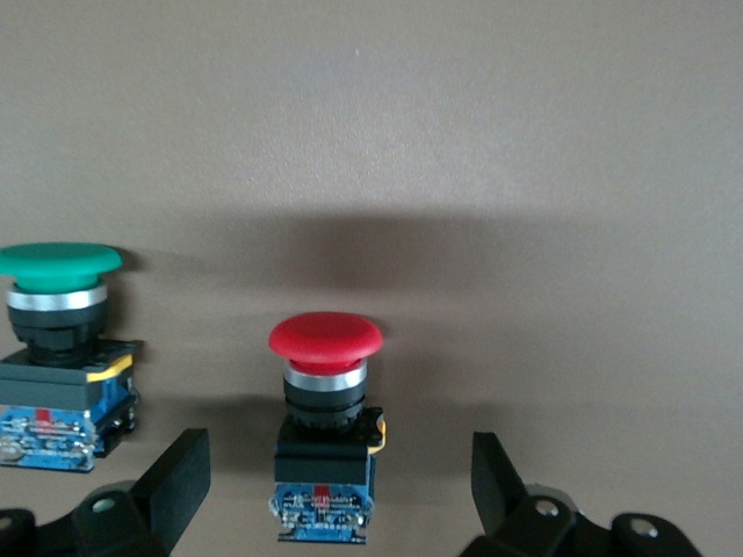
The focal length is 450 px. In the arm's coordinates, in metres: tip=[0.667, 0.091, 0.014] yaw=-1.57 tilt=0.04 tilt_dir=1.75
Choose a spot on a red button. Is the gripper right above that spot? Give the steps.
Red button: at (326, 383)
Where the gripper would land: (344, 443)
Offset right in the picture ≈ -0.004 m
Offset up in the picture ≈ 0.027 m
Picture right, in the arm's axes = (cos(yaw), sin(yaw)) = (cos(-1.57), sin(-1.57)) = (0.001, -1.000)
Picture up, in the arm's axes = (-sin(yaw), cos(yaw)) = (1.000, 0.001)
Move = offset right · picture right + offset up · picture up = -0.004 · (0.001, -1.000) + 0.027 · (1.000, 0.001) = (0.027, 0.004) m
New position = tip + move = (0.667, 0.091) + (0.027, 0.004) = (0.694, 0.095) m
Distance to move = √(0.027² + 0.004²) = 0.027 m
Lined up (within 0.02 m)? 0.027 ≥ 0.02, so no
